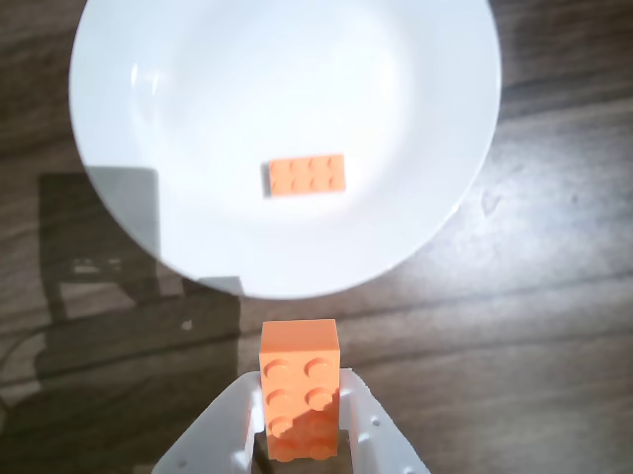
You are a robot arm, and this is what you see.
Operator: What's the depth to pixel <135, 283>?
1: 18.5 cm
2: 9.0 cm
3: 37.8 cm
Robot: 1
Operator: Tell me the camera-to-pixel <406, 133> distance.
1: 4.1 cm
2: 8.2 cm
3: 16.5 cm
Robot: 3
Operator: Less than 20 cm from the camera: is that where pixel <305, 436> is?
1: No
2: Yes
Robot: 2
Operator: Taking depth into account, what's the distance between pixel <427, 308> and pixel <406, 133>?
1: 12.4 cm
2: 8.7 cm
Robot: 2
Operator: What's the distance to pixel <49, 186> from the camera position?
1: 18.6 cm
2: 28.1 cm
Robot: 1
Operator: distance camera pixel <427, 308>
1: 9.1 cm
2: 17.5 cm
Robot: 2
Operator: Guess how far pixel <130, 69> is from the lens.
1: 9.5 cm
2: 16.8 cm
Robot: 2
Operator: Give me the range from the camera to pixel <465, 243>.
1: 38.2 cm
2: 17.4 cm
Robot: 2
